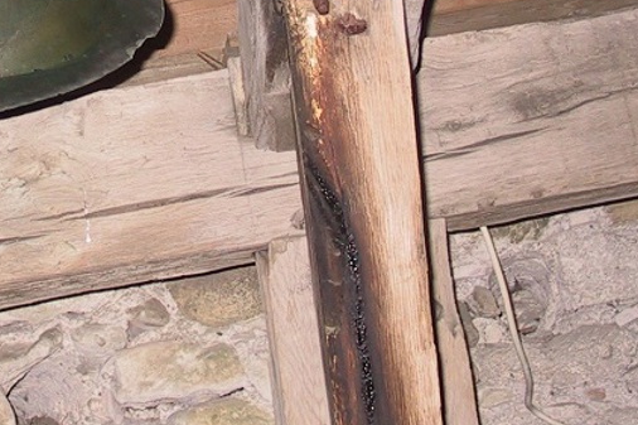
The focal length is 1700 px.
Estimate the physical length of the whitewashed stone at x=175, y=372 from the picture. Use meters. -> 0.19 meters
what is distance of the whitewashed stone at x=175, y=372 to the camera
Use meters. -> 2.55 meters
